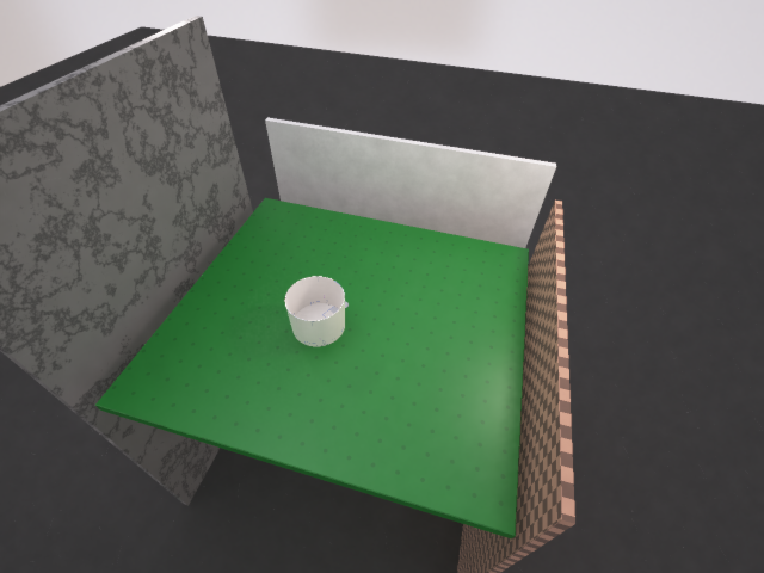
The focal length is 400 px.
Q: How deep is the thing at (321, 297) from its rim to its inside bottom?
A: 102 millimeters.
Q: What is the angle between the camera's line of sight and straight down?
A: 43°.
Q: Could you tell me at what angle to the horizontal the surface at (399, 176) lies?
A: 90°.
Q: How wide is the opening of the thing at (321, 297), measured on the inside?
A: 143 millimeters.
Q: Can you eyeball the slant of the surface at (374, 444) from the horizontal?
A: 0°.
